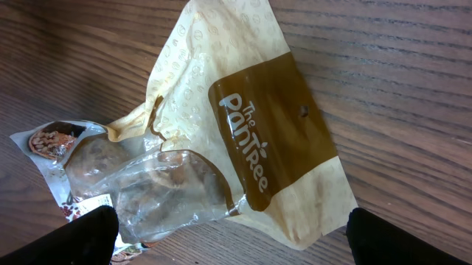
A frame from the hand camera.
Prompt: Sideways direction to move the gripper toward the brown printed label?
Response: right

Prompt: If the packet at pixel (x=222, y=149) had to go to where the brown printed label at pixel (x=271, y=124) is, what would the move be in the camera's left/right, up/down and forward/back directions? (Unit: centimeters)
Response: right 2.6 cm, up 1.3 cm, forward 0.3 cm

